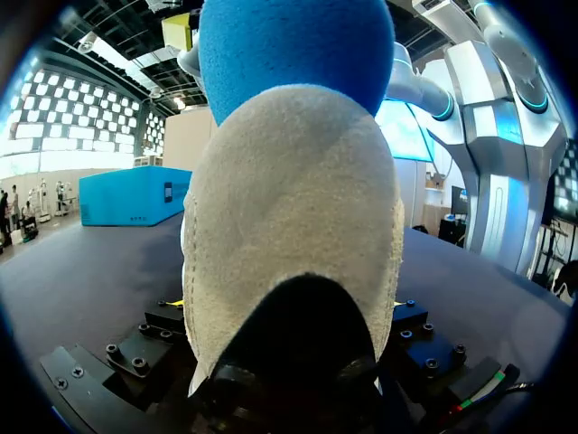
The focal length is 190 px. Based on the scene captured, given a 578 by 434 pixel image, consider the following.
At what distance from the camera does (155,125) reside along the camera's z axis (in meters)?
4.744

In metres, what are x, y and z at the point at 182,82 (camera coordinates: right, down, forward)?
(-3.147, -4.177, 3.972)

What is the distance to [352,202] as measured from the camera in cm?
5.5

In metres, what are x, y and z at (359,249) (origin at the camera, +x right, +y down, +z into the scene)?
(0.022, 0.008, 0.055)

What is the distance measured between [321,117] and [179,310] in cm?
12.5

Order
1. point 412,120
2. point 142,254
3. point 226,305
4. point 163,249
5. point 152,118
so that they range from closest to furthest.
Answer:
point 226,305
point 142,254
point 163,249
point 412,120
point 152,118

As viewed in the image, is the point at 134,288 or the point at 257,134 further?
the point at 134,288

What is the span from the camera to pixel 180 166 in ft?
7.328

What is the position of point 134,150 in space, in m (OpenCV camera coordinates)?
(-4.645, -2.150, 4.104)

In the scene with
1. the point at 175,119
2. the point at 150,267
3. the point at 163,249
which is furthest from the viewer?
the point at 175,119

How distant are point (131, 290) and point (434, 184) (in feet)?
11.193

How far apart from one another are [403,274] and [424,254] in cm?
10.5

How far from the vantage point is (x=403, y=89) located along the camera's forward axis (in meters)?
0.345

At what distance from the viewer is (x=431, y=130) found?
497mm

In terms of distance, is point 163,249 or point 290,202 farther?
point 163,249

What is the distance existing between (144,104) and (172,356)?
7.092 metres

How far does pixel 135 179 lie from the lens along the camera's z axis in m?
0.331

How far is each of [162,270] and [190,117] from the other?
8.756ft

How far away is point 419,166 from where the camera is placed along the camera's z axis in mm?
2268

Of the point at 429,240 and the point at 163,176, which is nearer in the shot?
the point at 429,240

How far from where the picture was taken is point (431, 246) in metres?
0.290

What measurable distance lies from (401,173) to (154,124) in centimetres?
704.5

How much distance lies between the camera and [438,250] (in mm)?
270
